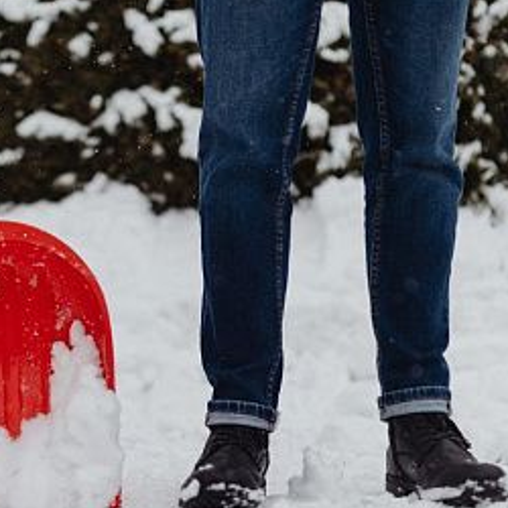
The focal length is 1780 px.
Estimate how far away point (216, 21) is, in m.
3.43
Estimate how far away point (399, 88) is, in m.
3.48
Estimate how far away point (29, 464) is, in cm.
347.7
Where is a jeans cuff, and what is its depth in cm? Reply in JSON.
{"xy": [415, 401], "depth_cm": 353.2}
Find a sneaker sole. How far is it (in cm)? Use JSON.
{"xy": [452, 494], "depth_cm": 337.1}
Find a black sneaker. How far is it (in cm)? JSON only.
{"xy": [439, 464], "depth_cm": 341.0}
